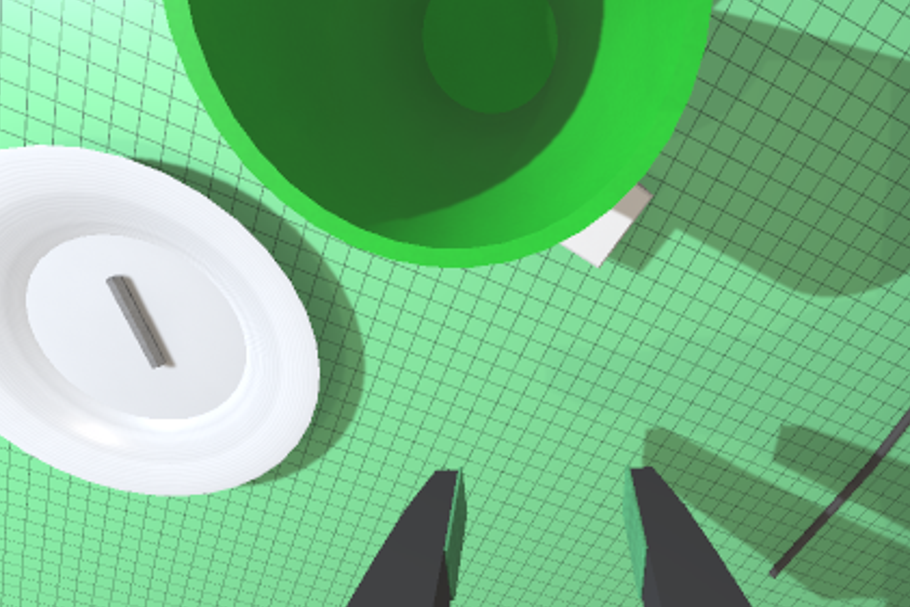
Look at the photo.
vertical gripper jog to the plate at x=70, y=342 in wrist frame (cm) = 0.9 up
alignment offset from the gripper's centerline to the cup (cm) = 3.2 to the left and 12.0 up
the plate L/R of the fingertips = left
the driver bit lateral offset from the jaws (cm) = 14.8 to the left
